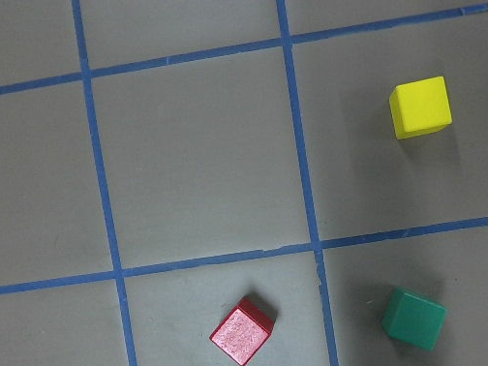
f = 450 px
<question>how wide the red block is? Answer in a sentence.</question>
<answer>From the image, the width of the red block is estimated at 5.8 cm.</answer>
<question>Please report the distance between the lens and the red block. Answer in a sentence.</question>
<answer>The red block is at a depth of 48.5 cm.</answer>
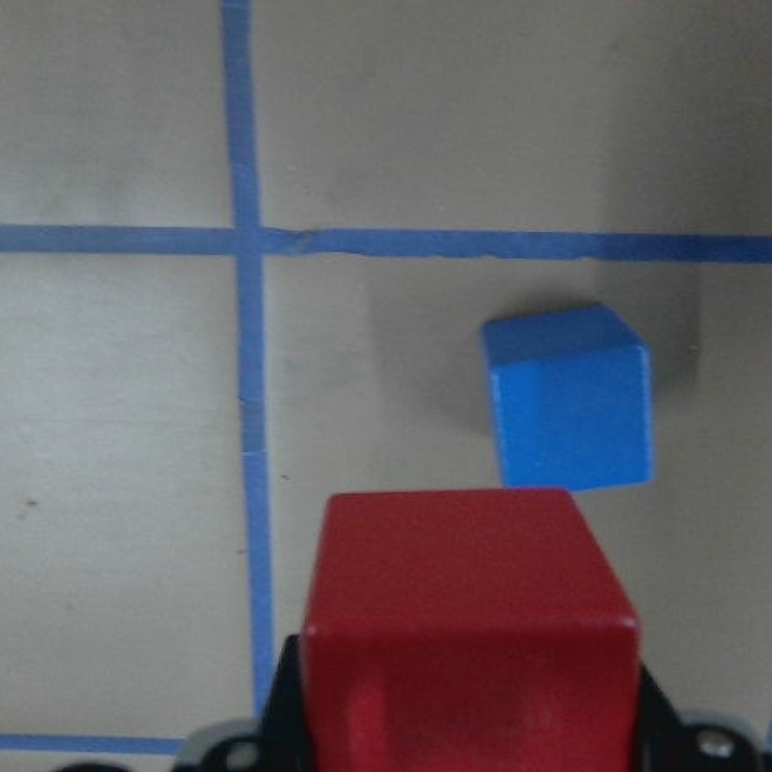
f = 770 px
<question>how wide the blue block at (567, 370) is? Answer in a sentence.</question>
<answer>From the image, the width of the blue block at (567, 370) is estimated at 4.9 cm.</answer>
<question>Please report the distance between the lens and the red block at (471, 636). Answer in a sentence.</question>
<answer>The red block at (471, 636) is at a depth of 11.2 cm.</answer>
